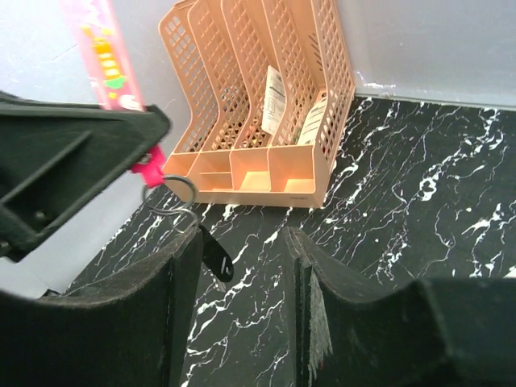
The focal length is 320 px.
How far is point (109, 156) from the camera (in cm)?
15.4
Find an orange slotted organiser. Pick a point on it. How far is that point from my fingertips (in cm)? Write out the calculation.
Where the fingertips would meet: pixel (241, 232), depth ≈ 14.9 cm
Orange slotted organiser: pixel (222, 43), depth ≈ 66.9 cm
Ahead = object depth − fingertip depth = 66.9 − 14.9 = 52.0 cm
Right of the fingertips ≈ -6.8 cm
Down from the fingertips ≈ -34.0 cm
Total distance = √(ahead² + right² + down²) = √(52.0² + (-6.8)² + (-34.0)²) = 62.5 cm
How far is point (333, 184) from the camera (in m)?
0.549
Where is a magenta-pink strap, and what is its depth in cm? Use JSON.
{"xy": [92, 19], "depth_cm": 13.9}
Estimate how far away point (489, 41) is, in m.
0.462
